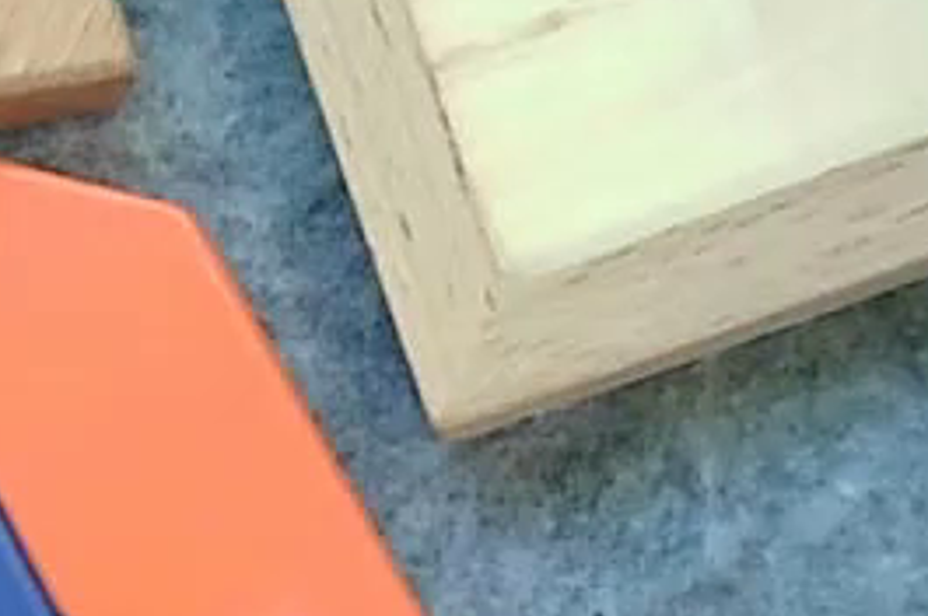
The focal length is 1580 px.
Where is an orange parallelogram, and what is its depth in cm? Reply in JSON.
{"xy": [166, 481], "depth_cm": 12.6}
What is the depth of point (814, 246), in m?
0.12
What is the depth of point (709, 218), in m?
0.12
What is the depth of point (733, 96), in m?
0.13
